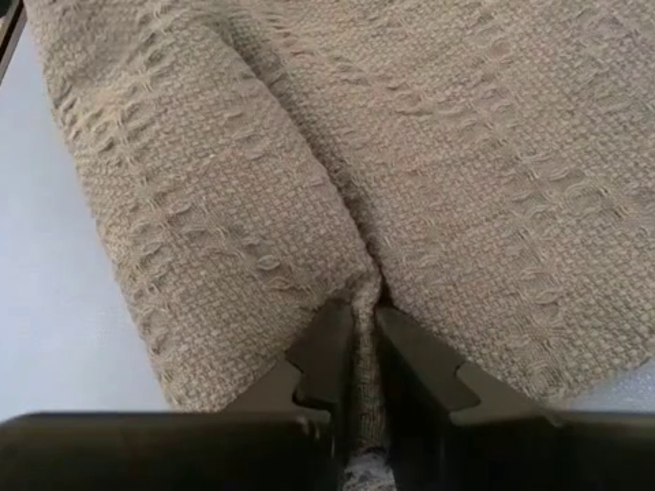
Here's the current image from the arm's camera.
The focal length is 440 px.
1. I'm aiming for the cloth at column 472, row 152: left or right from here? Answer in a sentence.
Horizontally, the cloth at column 472, row 152 is offset from the gripper to the right.
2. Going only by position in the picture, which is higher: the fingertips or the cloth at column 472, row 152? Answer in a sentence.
The cloth at column 472, row 152 is higher in the picture.
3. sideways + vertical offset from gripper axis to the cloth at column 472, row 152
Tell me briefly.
Move 0.034 meters to the right and 0.037 meters up.
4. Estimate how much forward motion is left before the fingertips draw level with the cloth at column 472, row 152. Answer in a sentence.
To be level with the cloth at column 472, row 152, the gripper must still advance 0.029 meters.
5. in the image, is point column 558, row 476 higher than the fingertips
No.
